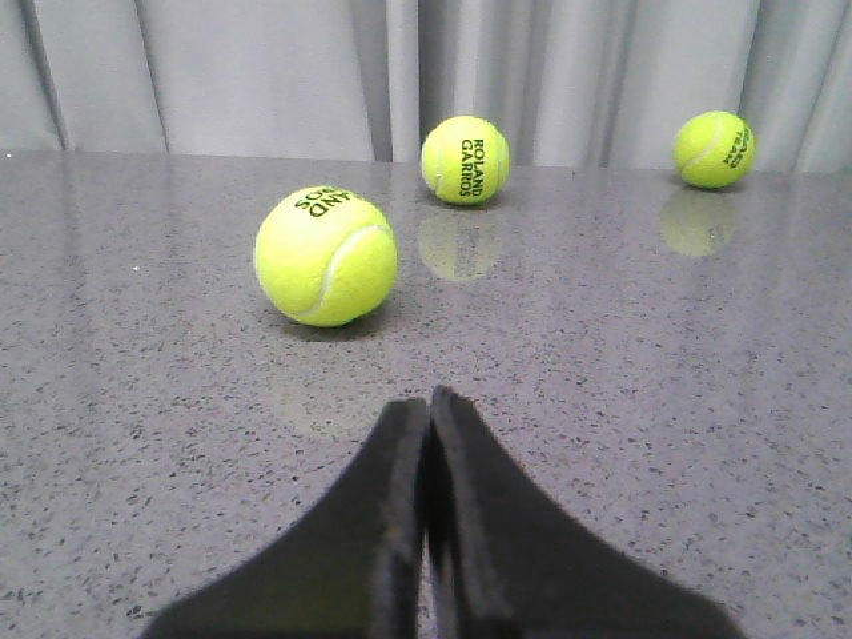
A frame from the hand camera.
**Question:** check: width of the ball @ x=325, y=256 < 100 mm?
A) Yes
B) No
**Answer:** A

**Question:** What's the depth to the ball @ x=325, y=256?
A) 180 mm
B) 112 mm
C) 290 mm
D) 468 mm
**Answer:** C

